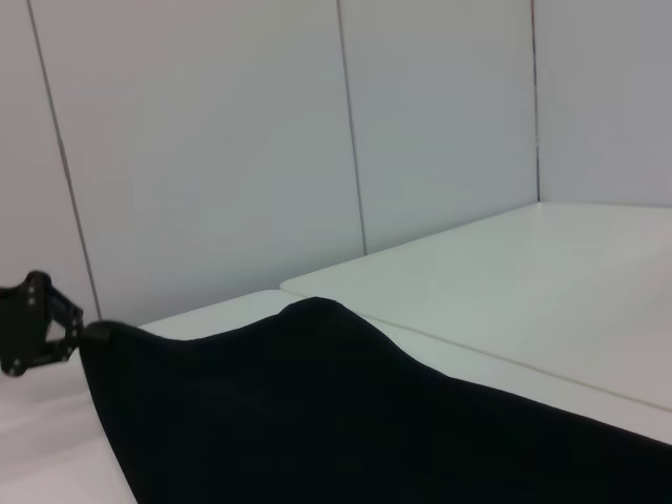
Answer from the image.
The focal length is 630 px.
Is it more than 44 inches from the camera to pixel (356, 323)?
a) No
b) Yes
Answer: a)
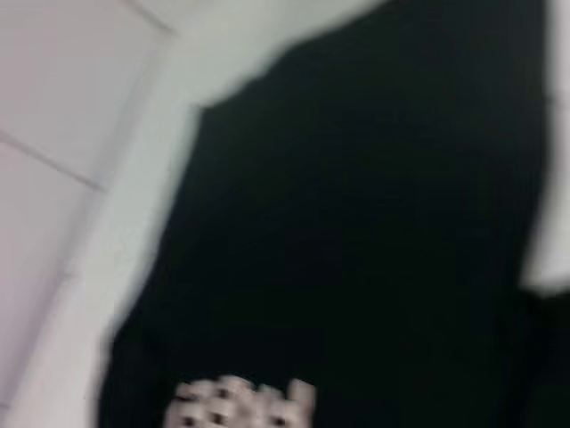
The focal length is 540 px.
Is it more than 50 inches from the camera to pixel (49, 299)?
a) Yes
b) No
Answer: b)
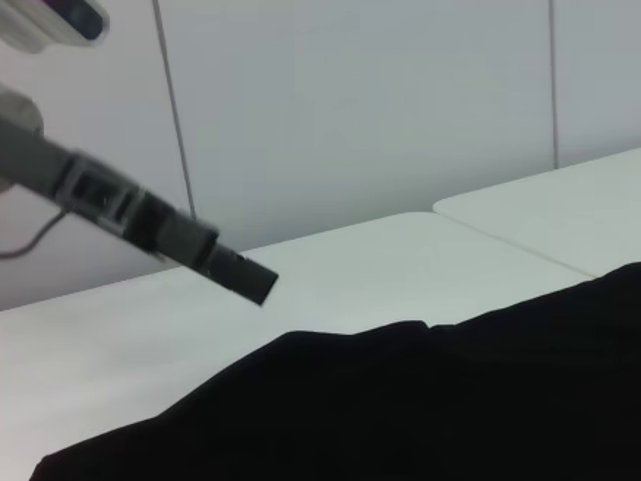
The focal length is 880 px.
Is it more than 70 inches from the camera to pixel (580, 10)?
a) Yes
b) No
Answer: b)
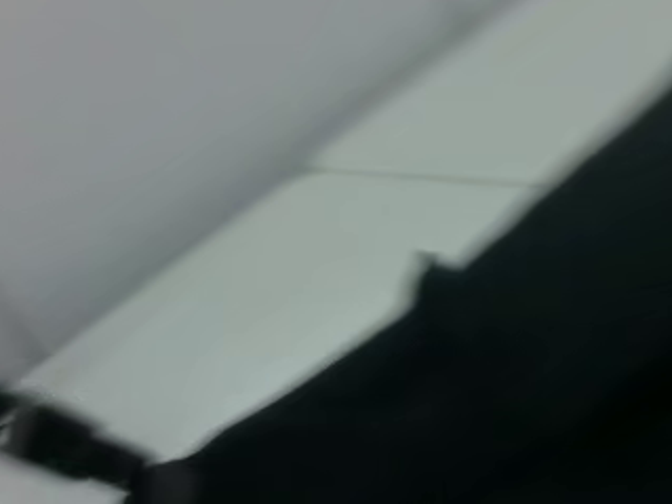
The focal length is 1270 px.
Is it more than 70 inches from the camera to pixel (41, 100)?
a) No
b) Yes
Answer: a)
